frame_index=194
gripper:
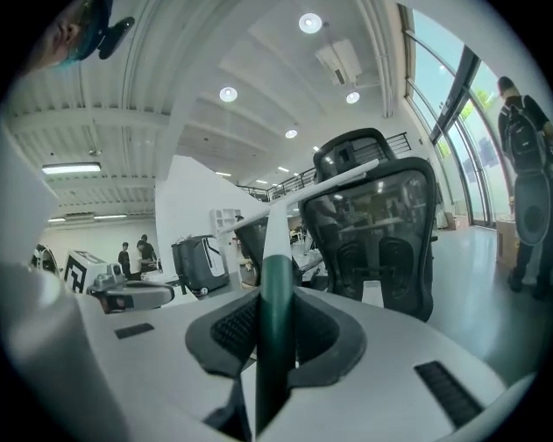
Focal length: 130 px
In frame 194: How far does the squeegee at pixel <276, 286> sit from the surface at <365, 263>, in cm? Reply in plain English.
distance from the surface at <365, 263> to the squeegee at pixel <276, 286> is roughly 53.6 centimeters
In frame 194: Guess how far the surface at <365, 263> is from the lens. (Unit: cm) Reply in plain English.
The range from the camera to the surface at <365, 263> is 46.5 centimeters.
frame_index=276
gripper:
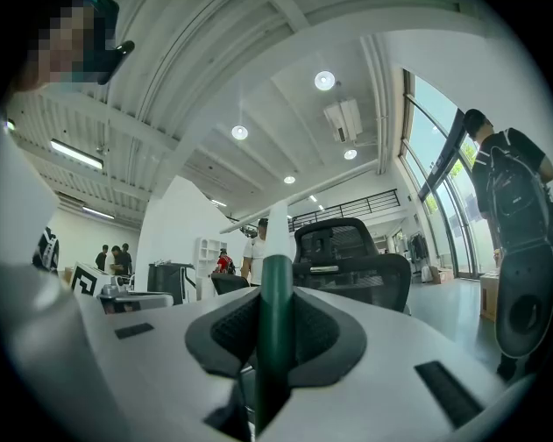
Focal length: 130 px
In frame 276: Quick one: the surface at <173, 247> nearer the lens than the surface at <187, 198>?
yep
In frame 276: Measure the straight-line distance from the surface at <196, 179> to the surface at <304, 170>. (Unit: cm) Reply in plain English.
Going straight from the surface at <196, 179> to the surface at <304, 170> covers 523.1 centimeters.
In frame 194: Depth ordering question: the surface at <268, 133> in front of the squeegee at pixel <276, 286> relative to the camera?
nope
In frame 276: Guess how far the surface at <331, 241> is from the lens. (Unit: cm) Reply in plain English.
Seen from the camera, the surface at <331, 241> lies at a depth of 41.4 centimeters.
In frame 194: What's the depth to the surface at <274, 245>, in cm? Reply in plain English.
Measured from the camera, the surface at <274, 245> is 11.8 centimeters away.
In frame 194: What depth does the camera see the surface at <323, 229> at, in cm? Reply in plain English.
The photo places the surface at <323, 229> at a depth of 53.5 centimeters.
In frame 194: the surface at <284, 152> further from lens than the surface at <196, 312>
yep
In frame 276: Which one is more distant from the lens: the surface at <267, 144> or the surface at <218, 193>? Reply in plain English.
Of the two, the surface at <267, 144> and the surface at <218, 193>, the farther is the surface at <218, 193>.
